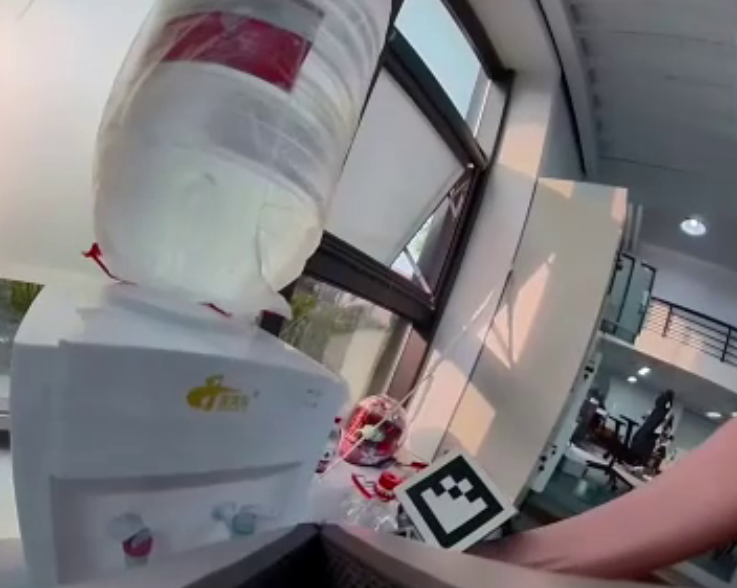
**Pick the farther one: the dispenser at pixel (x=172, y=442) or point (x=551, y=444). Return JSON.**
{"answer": "point (x=551, y=444)"}

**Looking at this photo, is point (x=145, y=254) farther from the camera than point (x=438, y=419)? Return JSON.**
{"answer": false}

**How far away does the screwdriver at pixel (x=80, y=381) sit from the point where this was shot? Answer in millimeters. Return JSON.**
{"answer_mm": null}

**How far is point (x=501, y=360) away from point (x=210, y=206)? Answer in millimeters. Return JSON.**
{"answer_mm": 1368}

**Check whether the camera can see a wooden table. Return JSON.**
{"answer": false}

